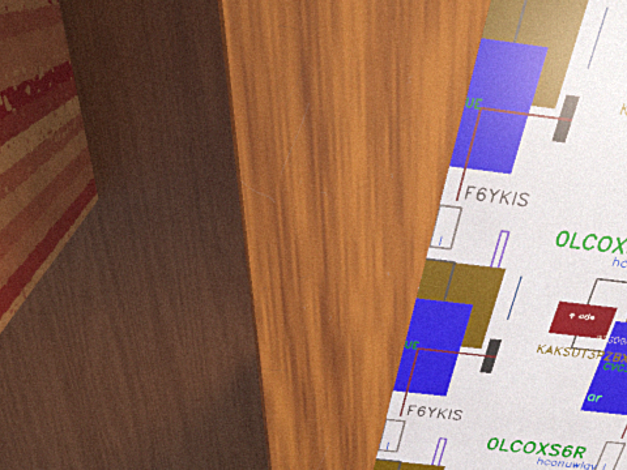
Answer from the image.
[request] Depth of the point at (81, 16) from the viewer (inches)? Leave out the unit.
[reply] 39.9
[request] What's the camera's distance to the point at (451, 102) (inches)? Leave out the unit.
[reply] 10.9
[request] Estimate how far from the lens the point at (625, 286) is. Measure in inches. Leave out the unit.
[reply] 12.6
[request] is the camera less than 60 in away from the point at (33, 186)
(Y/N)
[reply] Y
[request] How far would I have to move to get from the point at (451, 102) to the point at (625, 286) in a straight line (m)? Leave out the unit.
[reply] 0.132
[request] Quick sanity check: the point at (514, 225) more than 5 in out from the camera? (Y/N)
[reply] Y
